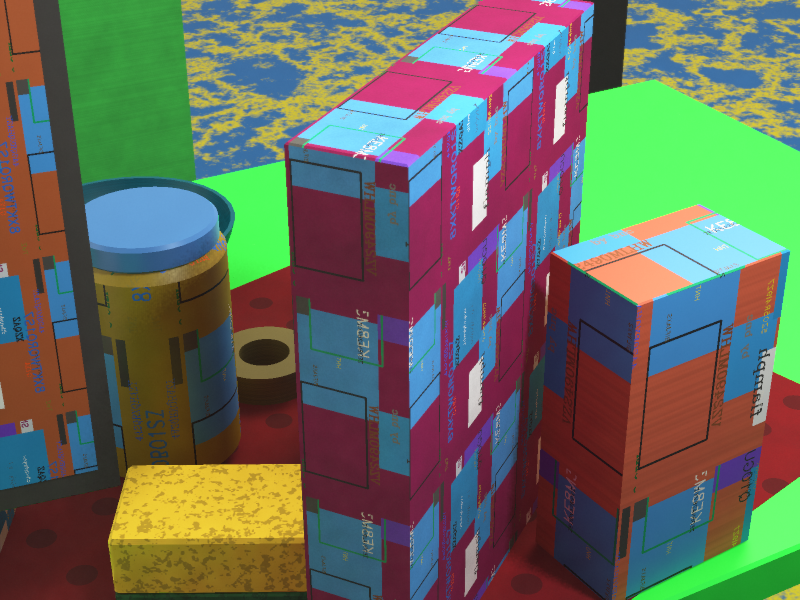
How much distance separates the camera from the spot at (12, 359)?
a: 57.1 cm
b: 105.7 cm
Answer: a
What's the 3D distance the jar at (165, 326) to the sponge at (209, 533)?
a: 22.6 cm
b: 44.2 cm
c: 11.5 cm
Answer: c
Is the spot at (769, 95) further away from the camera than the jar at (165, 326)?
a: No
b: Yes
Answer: b
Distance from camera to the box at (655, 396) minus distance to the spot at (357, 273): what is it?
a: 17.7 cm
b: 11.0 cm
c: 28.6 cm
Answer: b
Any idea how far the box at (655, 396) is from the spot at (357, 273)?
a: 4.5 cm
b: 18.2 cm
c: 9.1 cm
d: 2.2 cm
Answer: b
